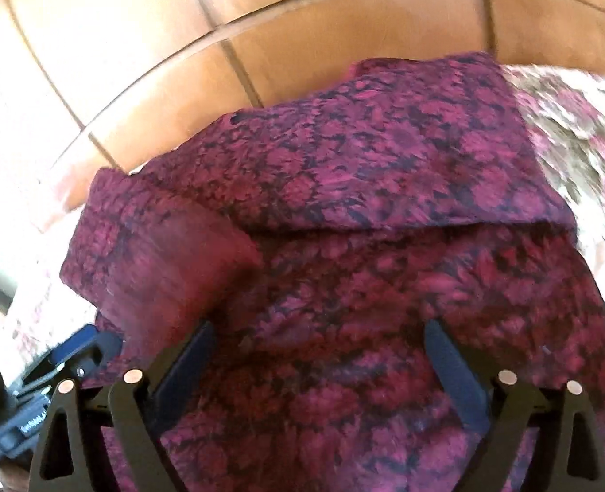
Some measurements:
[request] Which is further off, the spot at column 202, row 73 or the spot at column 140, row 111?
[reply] The spot at column 140, row 111.
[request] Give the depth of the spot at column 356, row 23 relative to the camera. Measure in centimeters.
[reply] Around 24.4 cm.
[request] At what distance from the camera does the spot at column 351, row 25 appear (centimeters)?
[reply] Around 24.8 cm.
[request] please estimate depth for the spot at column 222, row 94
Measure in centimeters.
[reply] Around 34.5 cm.
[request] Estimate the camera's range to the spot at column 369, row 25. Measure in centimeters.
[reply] Around 24.5 cm.
